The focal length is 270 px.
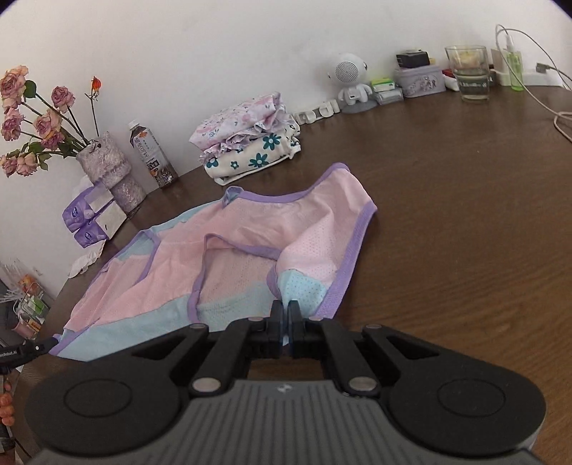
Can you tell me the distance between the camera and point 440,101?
16.03 inches

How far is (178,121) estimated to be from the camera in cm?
61.0

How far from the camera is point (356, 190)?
22.2cm

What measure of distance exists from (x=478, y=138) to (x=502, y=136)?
40 millimetres

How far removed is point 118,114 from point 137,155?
5.62 inches

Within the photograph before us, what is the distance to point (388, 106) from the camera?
0.471m

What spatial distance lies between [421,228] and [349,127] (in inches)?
12.30

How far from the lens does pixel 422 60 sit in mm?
419

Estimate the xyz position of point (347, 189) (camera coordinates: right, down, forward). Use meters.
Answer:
(0.053, -0.045, 0.224)

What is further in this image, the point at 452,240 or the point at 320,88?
the point at 320,88

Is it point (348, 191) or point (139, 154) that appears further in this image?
point (139, 154)

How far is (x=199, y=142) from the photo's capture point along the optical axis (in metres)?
0.434

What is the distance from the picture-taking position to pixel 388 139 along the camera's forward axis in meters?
0.358

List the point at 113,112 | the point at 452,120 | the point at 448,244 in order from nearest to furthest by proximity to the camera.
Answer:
the point at 448,244 → the point at 452,120 → the point at 113,112

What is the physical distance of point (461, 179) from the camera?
232 mm

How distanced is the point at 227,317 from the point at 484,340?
0.184m

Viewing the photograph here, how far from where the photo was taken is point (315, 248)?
0.183 meters

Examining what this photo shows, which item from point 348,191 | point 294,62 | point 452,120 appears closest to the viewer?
point 348,191

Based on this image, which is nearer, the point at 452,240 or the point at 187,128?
the point at 452,240

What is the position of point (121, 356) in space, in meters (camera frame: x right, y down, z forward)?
(-0.047, 0.033, 0.060)

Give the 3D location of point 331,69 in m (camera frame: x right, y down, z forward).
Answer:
(0.095, -0.360, 0.472)

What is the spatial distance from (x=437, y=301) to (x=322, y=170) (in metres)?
0.254

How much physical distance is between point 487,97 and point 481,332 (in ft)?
1.527
